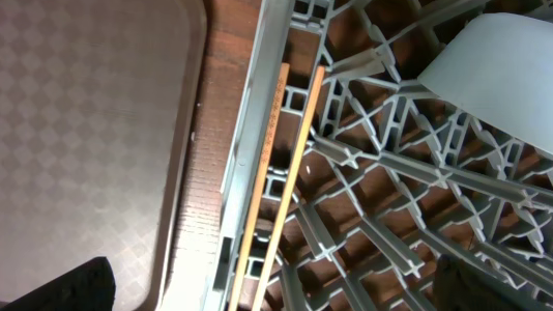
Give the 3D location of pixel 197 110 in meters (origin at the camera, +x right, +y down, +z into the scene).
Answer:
(-0.062, -0.035, 0.261)

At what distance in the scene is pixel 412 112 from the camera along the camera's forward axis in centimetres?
25.9

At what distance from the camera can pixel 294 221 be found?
11.03 inches

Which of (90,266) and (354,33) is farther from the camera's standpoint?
(354,33)

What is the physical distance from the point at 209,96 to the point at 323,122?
90 mm

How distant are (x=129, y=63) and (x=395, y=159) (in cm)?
21.4

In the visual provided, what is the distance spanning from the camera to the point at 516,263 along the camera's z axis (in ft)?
0.802

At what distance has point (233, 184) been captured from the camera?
0.171 metres

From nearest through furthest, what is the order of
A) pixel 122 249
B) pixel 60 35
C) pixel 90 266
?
pixel 90 266 → pixel 60 35 → pixel 122 249

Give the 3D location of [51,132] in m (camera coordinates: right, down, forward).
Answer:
(-0.173, -0.018, 0.252)

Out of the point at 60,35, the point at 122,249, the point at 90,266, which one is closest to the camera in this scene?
the point at 90,266

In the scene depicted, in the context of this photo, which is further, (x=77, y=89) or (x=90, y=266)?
(x=77, y=89)

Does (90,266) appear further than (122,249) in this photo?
No

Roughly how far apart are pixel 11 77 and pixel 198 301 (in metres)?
0.229

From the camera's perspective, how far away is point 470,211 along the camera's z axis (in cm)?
26.8

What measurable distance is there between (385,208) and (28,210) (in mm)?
285

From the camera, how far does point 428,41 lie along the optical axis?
256mm

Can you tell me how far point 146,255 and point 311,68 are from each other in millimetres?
199

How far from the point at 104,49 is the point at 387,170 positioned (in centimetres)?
23.7

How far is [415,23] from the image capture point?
0.250 meters

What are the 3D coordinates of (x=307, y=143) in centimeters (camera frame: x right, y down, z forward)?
(2.3, -0.9, 25.5)

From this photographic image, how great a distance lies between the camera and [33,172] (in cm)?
25.5

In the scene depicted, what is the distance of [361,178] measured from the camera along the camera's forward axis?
257 mm
